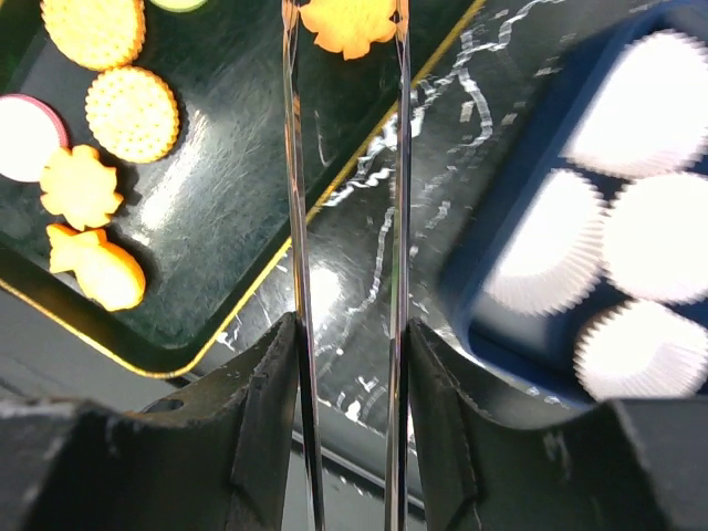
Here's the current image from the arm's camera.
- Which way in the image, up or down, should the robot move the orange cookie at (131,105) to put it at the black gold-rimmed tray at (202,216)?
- down
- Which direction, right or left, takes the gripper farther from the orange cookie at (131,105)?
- right
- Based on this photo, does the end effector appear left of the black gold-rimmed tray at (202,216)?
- no
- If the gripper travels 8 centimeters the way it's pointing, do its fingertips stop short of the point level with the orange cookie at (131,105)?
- yes
